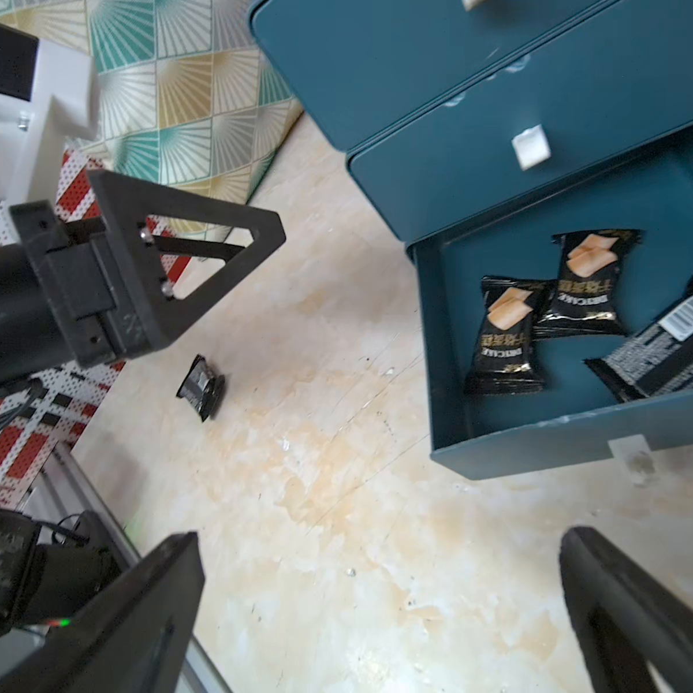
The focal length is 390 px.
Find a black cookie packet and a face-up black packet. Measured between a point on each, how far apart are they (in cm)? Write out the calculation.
Black cookie packet: pixel (505, 371), depth ≈ 25.6 cm
Face-up black packet: pixel (578, 311), depth ≈ 24.7 cm
Offset in the image plane ≈ 5.6 cm
Depth offset = 25.6 - 24.7 = 0.9 cm
Straight-line distance = √(offset in the image plane² + depth offset²) = √(5.6² + 0.9²) = 5.7 cm
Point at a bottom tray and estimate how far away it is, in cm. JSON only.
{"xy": [686, 191], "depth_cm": 26.2}
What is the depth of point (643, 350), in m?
0.221
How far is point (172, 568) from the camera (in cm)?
8.5
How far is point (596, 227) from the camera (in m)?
0.287
